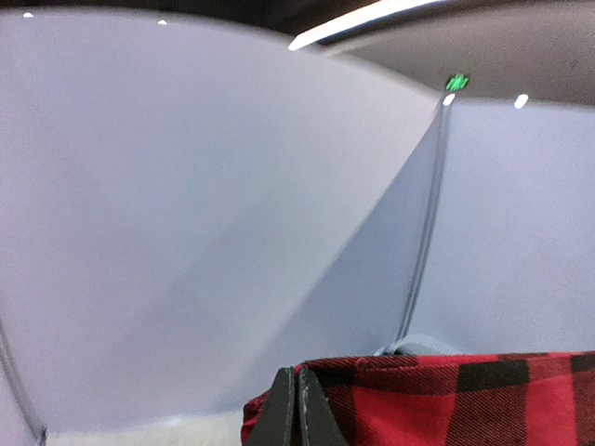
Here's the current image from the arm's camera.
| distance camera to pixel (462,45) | 102.4 in |
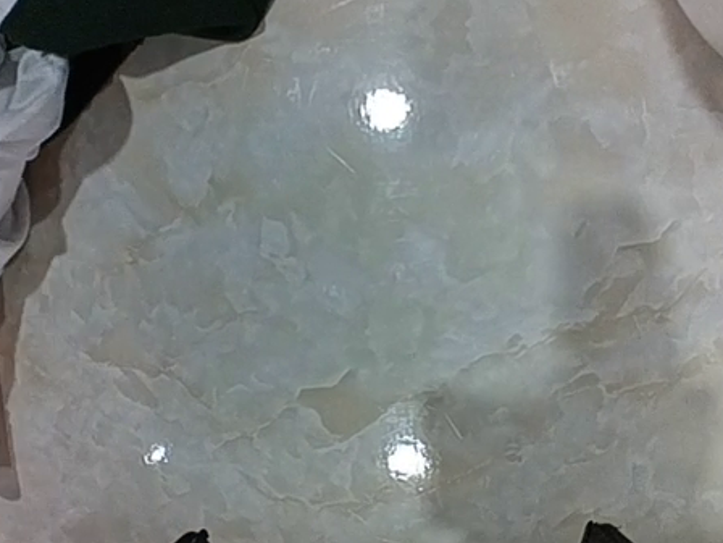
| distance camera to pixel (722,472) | 8.1 in |
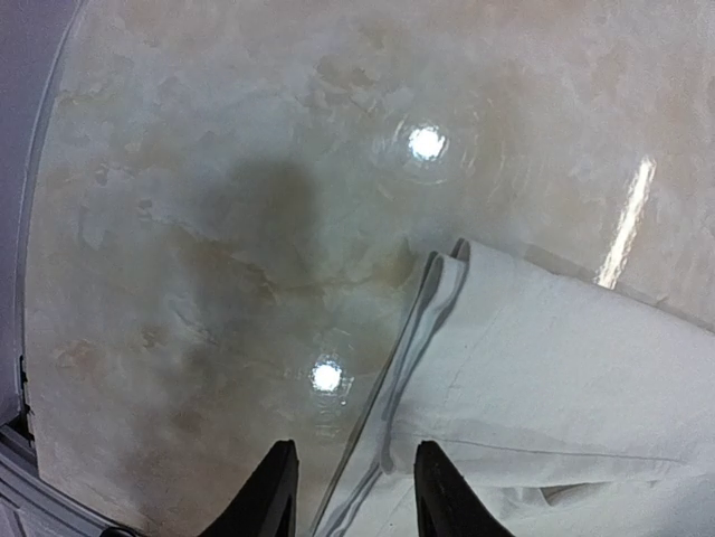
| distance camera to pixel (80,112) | 5.2 in |
